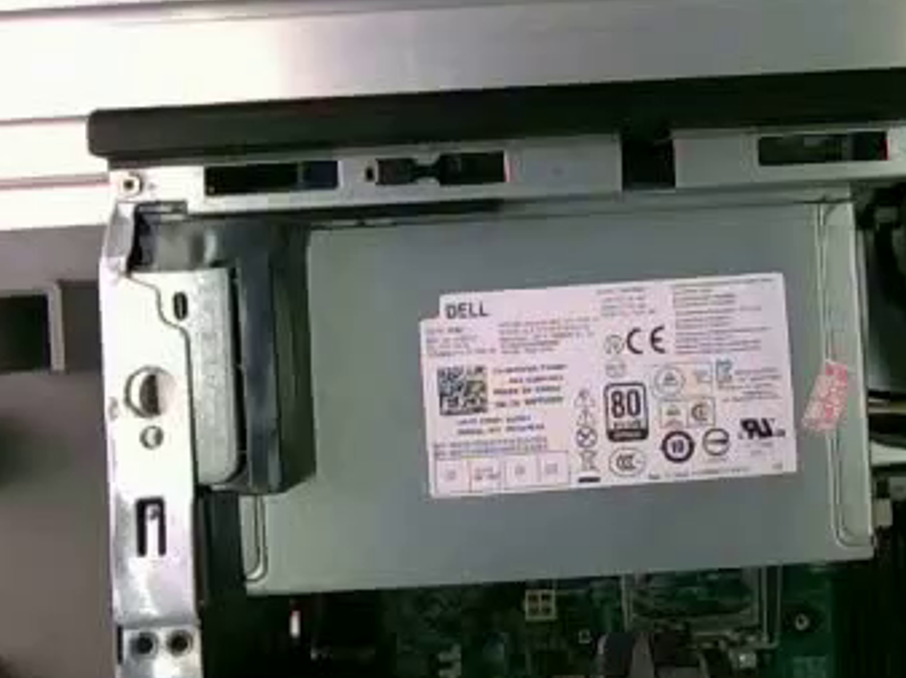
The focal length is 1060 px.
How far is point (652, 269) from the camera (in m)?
0.224
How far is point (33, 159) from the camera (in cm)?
38.2
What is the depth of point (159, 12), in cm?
38.5
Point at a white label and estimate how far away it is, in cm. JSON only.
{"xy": [623, 381], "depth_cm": 22.4}
